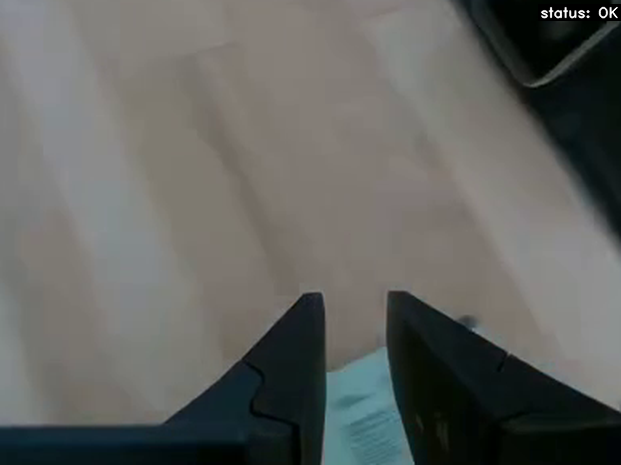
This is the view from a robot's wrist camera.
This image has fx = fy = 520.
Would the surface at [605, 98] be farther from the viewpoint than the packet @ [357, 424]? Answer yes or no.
yes
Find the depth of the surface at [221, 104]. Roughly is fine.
about 0.17 m
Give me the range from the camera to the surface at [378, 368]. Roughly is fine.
about 0.14 m
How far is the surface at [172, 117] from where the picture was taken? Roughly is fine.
about 0.16 m
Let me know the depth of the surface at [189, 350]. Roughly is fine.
about 0.14 m
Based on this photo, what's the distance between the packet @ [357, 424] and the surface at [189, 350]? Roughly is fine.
about 0.05 m
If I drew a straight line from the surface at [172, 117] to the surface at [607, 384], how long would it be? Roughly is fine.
about 0.16 m
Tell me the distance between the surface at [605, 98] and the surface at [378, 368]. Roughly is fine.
about 0.14 m
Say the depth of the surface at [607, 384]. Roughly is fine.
about 0.16 m
